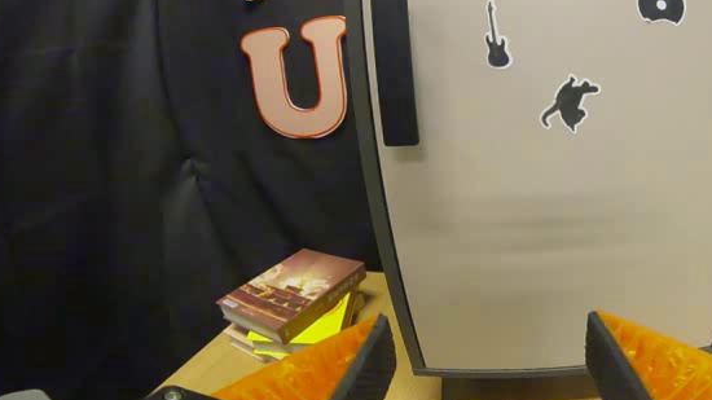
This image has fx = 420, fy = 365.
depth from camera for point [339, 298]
Somewhere near 28.5 inches.
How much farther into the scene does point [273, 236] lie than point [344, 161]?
Around 7.1 inches, I think.
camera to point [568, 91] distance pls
I'd estimate 10.9 inches.
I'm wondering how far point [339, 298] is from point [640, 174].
roughly 21.9 inches
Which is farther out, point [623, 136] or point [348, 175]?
Point [348, 175] is the farther one.
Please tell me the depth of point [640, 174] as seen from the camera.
Approximately 10.9 inches.
